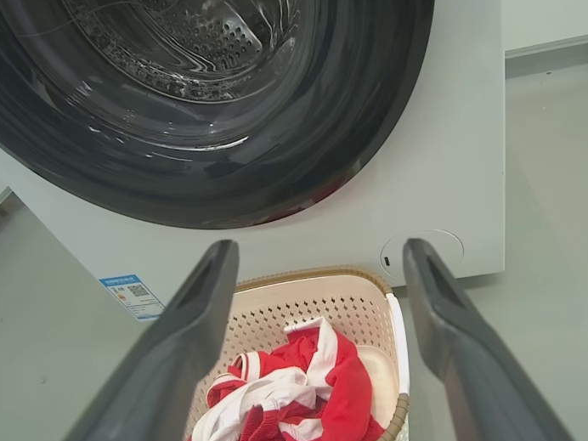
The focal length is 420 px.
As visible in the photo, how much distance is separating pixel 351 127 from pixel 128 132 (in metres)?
0.25

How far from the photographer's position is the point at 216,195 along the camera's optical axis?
1.591 ft

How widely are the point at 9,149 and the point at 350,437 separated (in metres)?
0.48

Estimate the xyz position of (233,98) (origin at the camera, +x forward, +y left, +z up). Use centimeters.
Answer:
(46.8, 6.4, 12.9)

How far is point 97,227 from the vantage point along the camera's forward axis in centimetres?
59.0

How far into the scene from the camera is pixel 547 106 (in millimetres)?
875

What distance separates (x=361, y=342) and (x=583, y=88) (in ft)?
2.60

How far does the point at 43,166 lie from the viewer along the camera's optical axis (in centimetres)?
50.3

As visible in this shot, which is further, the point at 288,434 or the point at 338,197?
the point at 338,197

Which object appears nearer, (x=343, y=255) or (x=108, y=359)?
(x=343, y=255)

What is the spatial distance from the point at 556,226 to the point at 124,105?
623 millimetres

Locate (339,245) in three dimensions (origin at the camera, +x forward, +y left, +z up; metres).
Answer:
(0.554, -0.061, -0.033)

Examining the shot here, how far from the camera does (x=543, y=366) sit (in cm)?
46.6

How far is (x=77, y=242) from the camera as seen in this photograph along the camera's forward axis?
0.62m

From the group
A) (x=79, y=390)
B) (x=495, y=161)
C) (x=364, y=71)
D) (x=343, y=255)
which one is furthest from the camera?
(x=79, y=390)

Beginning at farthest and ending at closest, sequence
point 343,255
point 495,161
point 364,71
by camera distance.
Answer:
point 343,255, point 495,161, point 364,71

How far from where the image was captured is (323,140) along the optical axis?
0.43m

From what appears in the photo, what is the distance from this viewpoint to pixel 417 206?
1.638 ft

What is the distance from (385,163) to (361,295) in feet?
0.52

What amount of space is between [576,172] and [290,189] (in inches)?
21.60

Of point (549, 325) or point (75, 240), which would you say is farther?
point (75, 240)

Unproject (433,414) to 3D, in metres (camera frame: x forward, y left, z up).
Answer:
(0.471, -0.164, -0.229)

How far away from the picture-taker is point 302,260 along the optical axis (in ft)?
1.90
